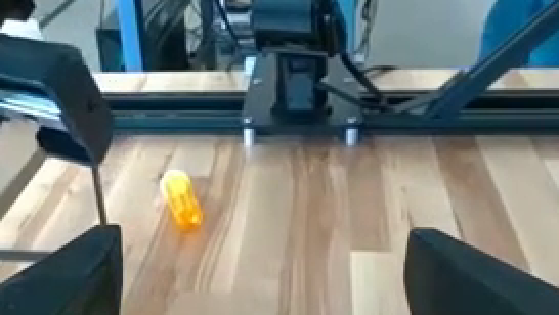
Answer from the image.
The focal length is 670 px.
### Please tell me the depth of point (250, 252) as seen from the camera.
I'd say 54.4 cm.

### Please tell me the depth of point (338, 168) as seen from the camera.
I'd say 66.1 cm.

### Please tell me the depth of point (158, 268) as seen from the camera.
I'd say 52.6 cm.

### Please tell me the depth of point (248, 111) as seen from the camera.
I'd say 72.4 cm.

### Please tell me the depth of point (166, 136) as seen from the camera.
I'd say 73.4 cm.

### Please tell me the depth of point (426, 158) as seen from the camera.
I'd say 67.8 cm.

